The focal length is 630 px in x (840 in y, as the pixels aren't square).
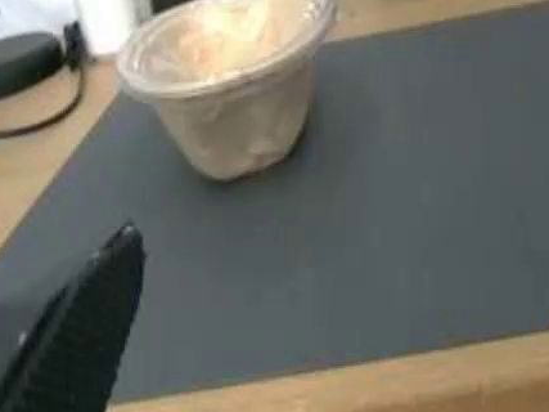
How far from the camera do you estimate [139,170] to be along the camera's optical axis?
442 mm

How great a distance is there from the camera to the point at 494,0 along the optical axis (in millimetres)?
593

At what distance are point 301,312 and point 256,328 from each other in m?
0.020

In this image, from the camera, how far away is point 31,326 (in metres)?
0.091

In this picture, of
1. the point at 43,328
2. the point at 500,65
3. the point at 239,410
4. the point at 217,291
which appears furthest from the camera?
the point at 500,65

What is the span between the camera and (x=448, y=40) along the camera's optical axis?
1.724 ft

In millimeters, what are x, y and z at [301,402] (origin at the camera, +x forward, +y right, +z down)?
(234, 11, 54)

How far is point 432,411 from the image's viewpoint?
22.1 centimetres

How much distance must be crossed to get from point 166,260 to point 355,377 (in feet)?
0.443

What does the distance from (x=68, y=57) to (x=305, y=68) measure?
429mm

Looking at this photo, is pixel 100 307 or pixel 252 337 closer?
pixel 100 307

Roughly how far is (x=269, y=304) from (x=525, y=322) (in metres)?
0.111

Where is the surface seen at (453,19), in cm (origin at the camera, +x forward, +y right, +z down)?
(57.2, 16.9, -13.0)

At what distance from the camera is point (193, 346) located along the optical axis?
0.275 metres

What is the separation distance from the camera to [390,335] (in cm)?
25.0

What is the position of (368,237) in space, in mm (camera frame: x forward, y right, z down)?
(310, 47, 12)

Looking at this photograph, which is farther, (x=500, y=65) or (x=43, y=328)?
(x=500, y=65)

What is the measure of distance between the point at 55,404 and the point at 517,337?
185 millimetres

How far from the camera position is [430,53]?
1.654 ft

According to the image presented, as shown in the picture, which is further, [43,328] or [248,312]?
[248,312]

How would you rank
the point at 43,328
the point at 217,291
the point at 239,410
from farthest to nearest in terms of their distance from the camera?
1. the point at 217,291
2. the point at 239,410
3. the point at 43,328

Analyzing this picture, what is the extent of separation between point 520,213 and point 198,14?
29.4 centimetres

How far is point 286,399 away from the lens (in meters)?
0.238
